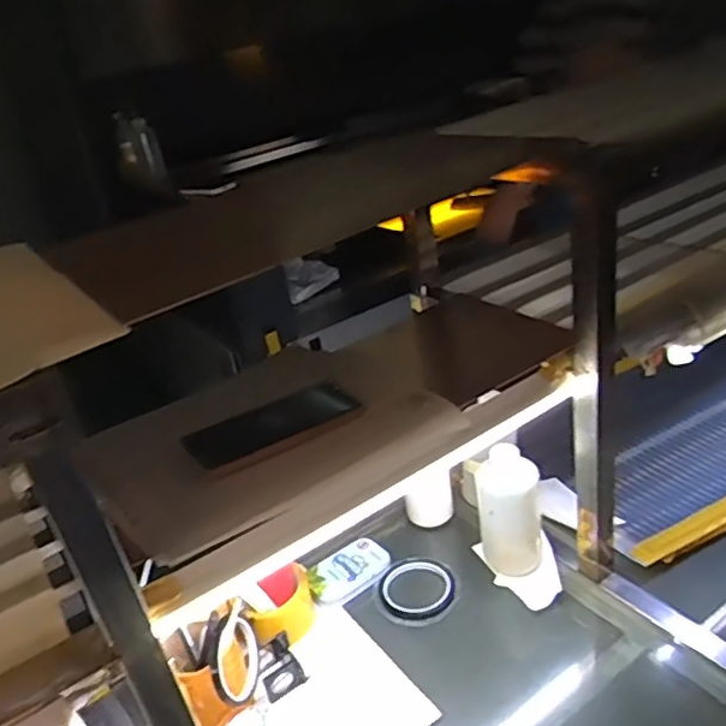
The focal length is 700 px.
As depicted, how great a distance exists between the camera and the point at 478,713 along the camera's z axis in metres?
0.723

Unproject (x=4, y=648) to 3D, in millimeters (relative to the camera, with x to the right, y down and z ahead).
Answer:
(-252, 201, 473)

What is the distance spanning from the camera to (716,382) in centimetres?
128.8

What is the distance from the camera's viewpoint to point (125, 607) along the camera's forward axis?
0.453 meters

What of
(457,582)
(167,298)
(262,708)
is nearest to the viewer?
(262,708)

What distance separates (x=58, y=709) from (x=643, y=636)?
0.624 meters

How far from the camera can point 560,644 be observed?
80.5cm

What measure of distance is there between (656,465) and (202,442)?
2.370 feet

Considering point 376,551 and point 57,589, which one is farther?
point 376,551

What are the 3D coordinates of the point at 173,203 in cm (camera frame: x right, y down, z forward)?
(-64.9, -54.3, 238.3)

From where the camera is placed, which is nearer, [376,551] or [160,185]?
[376,551]

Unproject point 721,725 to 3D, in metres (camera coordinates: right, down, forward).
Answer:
(0.357, 0.361, 0.689)

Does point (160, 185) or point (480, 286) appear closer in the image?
point (480, 286)

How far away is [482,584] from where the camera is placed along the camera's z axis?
880 millimetres

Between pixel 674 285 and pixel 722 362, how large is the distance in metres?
0.497

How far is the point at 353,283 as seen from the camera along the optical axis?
224.1 centimetres

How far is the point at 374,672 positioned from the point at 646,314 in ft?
1.802

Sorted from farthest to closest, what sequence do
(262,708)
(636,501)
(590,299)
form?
(636,501)
(262,708)
(590,299)

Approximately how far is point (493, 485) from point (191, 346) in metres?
1.491

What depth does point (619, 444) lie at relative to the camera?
4.351 feet

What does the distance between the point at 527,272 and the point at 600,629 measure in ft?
1.545

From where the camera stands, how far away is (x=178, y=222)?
2.470m

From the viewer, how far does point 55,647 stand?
44.9 cm
